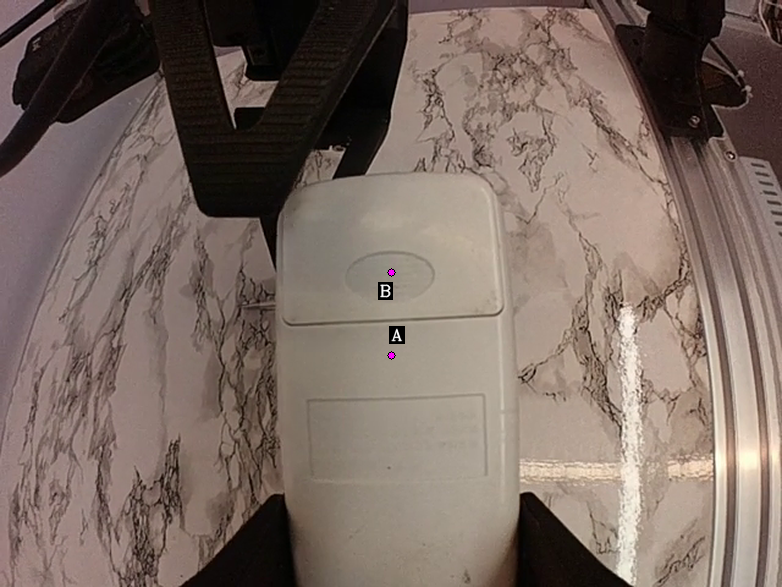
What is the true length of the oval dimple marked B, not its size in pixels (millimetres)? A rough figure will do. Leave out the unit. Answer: 19
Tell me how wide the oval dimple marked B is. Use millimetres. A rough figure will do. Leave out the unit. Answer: 10
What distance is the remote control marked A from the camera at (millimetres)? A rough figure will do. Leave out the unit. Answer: 85
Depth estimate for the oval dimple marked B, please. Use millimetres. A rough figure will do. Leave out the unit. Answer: 87
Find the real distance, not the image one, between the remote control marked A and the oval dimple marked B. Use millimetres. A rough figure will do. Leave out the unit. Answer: 17
